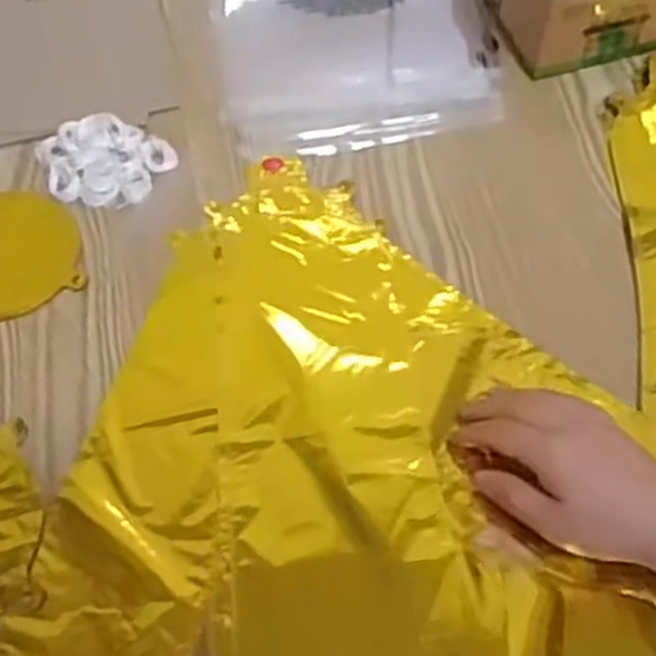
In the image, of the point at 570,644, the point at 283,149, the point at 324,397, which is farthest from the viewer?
the point at 283,149

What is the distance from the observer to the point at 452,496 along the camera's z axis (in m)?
0.504

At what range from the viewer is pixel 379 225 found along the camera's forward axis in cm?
62.0

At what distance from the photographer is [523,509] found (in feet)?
1.566

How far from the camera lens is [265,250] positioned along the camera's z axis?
1.991 feet

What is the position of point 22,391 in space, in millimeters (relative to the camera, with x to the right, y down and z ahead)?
(-190, 40, 557)

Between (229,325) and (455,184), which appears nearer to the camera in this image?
(229,325)

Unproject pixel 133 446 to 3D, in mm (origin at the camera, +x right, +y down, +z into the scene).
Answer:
(-116, 70, 528)

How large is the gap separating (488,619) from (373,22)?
480 mm

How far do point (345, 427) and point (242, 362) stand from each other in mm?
79

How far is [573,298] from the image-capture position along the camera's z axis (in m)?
0.585

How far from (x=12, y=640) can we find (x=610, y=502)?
1.059ft

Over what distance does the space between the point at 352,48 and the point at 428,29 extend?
6.2cm

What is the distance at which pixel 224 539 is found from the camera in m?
0.492

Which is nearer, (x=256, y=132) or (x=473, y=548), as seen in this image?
(x=473, y=548)

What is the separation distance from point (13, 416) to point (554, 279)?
355 millimetres

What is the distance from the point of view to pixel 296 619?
462 millimetres

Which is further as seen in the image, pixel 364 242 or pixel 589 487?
pixel 364 242

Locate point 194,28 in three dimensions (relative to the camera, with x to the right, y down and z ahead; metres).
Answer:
(-0.106, -0.235, 0.737)

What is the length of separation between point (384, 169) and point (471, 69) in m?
0.121

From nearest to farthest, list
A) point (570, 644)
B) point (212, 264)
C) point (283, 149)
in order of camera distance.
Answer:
1. point (570, 644)
2. point (212, 264)
3. point (283, 149)

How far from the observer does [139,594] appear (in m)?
0.478

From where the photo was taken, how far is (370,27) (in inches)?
28.73
